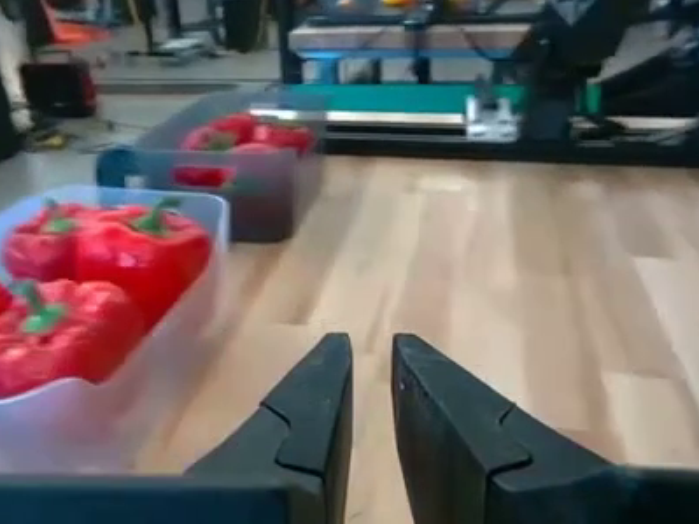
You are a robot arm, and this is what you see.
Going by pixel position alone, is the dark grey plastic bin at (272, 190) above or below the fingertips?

Above.

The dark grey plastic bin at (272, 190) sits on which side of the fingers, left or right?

Left.

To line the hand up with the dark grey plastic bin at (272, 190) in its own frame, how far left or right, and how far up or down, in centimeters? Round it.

5 cm left and 4 cm down.

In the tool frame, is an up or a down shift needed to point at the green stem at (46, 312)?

Down.

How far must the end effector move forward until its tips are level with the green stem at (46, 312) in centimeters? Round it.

13 cm.

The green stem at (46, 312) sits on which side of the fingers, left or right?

Left.

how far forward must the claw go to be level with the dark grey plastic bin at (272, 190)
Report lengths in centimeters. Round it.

35 cm.

